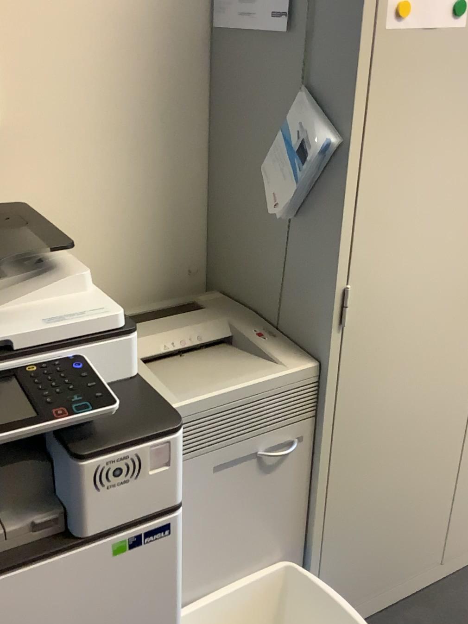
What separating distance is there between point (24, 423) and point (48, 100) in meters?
0.83

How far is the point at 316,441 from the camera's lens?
1.66m

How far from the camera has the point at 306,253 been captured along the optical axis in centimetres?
156

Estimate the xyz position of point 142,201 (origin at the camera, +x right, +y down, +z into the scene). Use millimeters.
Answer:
(-219, -266, 1772)

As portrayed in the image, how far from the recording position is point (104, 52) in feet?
5.24

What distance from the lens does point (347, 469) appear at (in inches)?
68.9

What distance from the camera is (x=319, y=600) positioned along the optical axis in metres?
1.66

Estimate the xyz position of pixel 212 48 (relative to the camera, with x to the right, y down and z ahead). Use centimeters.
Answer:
(-5, -61, 170)

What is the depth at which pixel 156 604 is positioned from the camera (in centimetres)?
125

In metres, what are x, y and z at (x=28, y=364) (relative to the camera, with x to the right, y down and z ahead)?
(-0.32, 0.08, 1.14)

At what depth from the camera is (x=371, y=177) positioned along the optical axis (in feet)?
4.80

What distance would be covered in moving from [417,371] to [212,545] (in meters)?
0.63

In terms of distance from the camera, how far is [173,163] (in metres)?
1.79

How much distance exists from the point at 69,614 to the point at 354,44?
1.09 meters

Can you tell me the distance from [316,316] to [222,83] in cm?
59

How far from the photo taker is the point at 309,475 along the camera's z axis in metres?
1.70

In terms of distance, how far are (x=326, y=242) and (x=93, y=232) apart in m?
0.57

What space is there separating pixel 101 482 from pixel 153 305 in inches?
31.0
